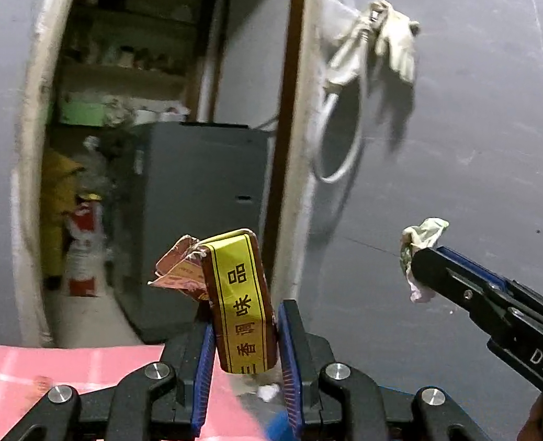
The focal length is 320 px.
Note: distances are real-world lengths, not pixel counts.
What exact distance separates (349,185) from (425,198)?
258 millimetres

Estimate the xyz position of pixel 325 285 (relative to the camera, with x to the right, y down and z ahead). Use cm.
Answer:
(17.2, 20.5, 100.0)

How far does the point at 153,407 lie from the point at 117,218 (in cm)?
148.7

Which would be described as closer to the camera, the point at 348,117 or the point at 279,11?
the point at 348,117

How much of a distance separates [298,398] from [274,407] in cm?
100.7

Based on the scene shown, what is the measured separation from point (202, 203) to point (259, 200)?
25.9cm

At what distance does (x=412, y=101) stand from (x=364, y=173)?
251 millimetres

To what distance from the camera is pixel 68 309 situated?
1.237 m

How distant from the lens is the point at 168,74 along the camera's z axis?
1808 millimetres

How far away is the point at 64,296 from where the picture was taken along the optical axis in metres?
1.347

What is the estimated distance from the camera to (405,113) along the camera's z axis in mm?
758

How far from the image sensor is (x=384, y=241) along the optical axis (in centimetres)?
81.8

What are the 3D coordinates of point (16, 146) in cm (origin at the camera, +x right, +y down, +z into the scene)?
(-51.1, -15.6, 48.7)

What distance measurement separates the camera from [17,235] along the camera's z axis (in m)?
0.522

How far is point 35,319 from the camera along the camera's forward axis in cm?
57.3

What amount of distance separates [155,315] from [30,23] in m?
1.047

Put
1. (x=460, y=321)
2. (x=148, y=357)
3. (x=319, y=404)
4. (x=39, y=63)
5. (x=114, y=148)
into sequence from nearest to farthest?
(x=319, y=404), (x=148, y=357), (x=39, y=63), (x=460, y=321), (x=114, y=148)

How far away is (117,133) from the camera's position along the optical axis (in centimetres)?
140.2

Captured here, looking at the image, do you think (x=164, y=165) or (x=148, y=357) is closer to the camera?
(x=148, y=357)

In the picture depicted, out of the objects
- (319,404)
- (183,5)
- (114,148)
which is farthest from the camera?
(183,5)

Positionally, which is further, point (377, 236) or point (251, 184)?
point (251, 184)

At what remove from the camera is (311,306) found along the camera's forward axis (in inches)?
40.27

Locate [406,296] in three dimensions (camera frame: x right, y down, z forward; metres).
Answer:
(0.345, 0.188, 0.748)
